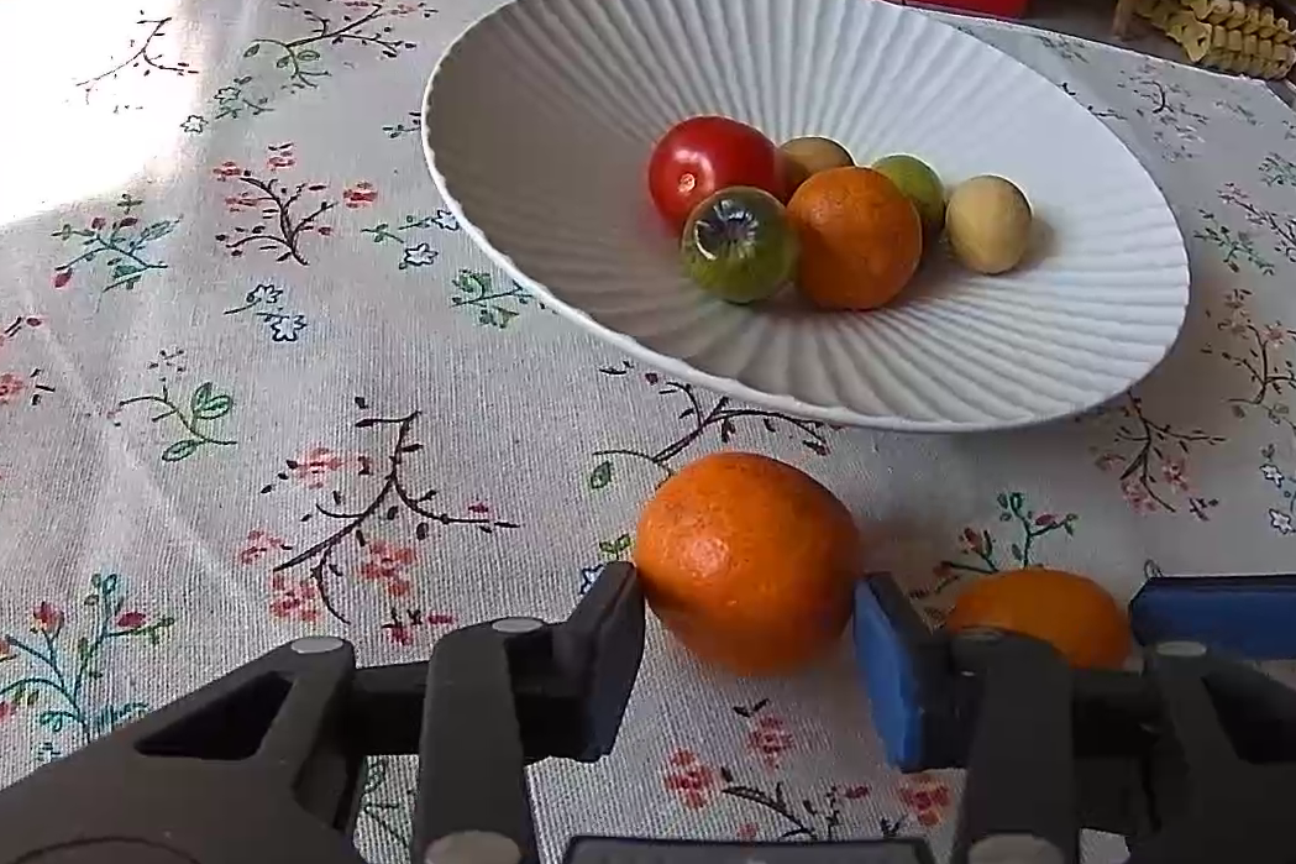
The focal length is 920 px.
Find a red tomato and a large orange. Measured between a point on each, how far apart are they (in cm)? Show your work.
Red tomato: at (702, 158), depth ≈ 23.0 cm
Large orange: at (744, 555), depth ≈ 14.5 cm
Offset across the image ≈ 8.5 cm
Depth offset = 23.0 - 14.5 = 8.5 cm
Total distance = sqrt(offset across the image^2 + depth offset^2) = sqrt(8.5^2 + 8.5^2) = 12.0 cm
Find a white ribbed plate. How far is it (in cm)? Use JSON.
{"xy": [559, 92], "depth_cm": 25.2}
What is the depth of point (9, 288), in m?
0.18
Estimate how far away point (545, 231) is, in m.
0.21
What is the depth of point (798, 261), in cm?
21.3
